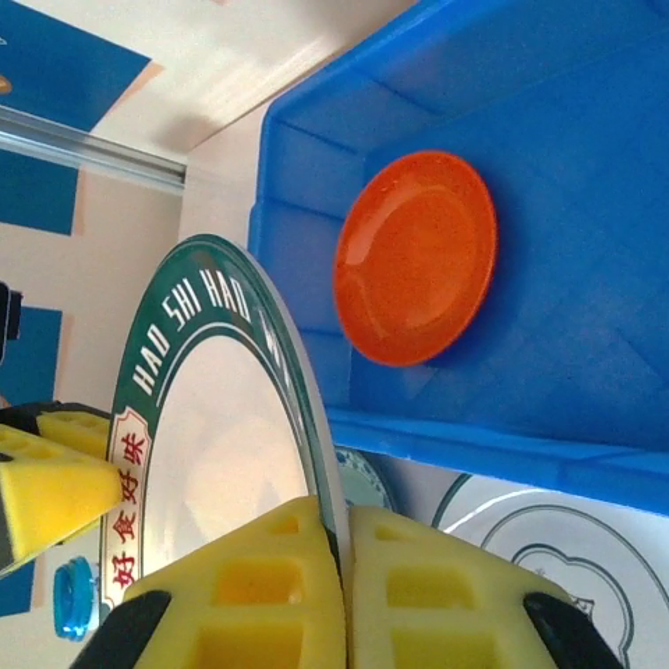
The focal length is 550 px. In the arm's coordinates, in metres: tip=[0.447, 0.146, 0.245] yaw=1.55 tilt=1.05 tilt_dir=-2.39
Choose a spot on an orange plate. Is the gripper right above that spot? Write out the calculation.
Orange plate: pixel (416, 258)
Going straight down, the gripper lands at: (664, 492)
Offset right in the image ~ -0.181 m
Offset up in the image ~ 0.146 m
Image right, in the arm's axes = (cos(yaw), sin(yaw)) = (cos(1.55), sin(1.55)) = (0.021, 1.000)
Image up, in the arm's axes = (-sin(yaw), cos(yaw)) = (-1.000, 0.021)
Move = offset right * image right + offset up * image up = -0.181 * (0.021, 1.000) + 0.146 * (-1.000, 0.021) = (-0.150, -0.178) m
New position = tip + move = (0.447, 0.146) + (-0.150, -0.178) = (0.297, -0.032) m
Distance to move = sqrt((-0.150)**2 + (-0.178)**2) = 0.233 m
Lined up (within 0.02 m)? 0.233 >= 0.02, so no
